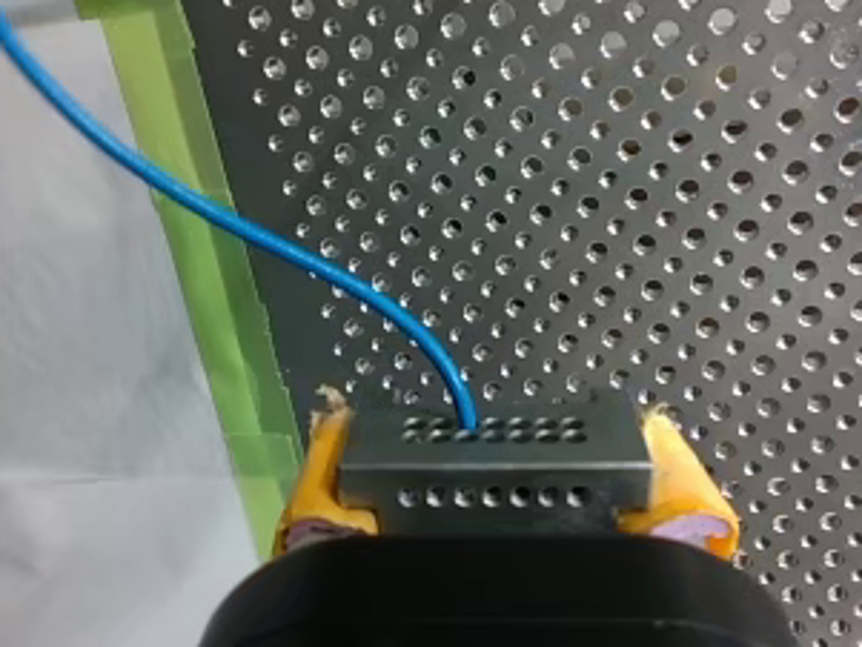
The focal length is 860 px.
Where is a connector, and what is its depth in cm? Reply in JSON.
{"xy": [499, 442], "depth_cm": 11.5}
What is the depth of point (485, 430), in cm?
11.6
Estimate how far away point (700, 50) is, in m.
0.326
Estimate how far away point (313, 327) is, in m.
0.412
